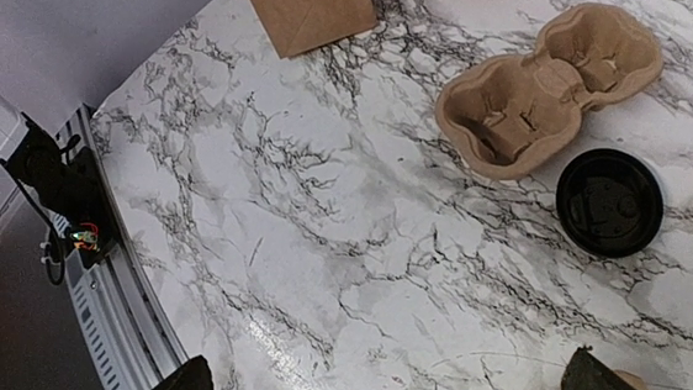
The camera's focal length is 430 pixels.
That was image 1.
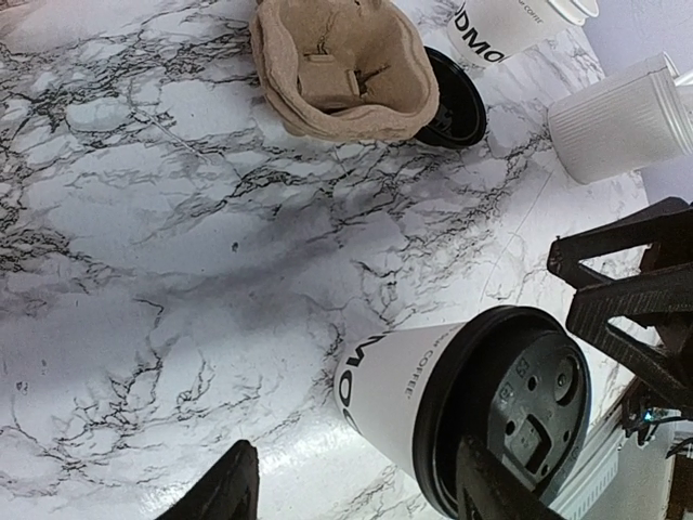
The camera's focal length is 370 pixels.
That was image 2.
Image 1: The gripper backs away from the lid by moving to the left.
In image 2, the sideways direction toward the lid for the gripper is right.
